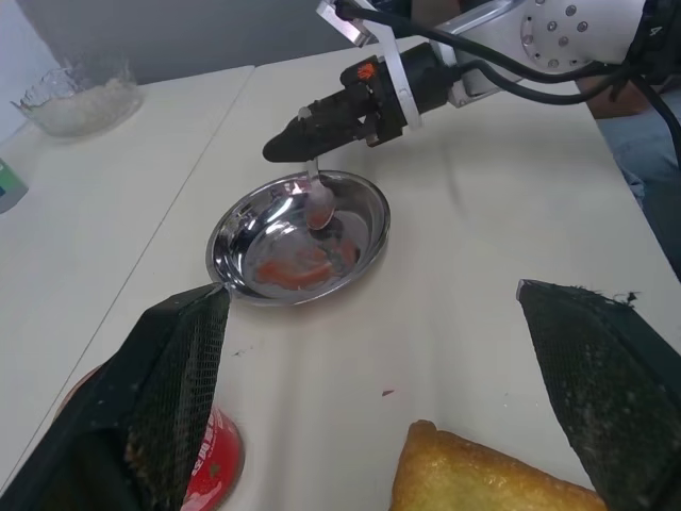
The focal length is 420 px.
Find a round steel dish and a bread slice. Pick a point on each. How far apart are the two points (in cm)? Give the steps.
Round steel dish: at (272, 261), depth ~ 32.1 cm
Bread slice: at (448, 473), depth ~ 17.8 cm
Gap across the image ~ 13.3 cm
Depth gap = 32.1 - 17.8 = 14.3 cm
Total distance = sqrt(gap across the image**2 + depth gap**2) = sqrt(13.3**2 + 14.3**2) = 19.5 cm
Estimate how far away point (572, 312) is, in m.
0.077
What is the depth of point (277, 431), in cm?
23.4
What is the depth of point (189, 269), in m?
0.345
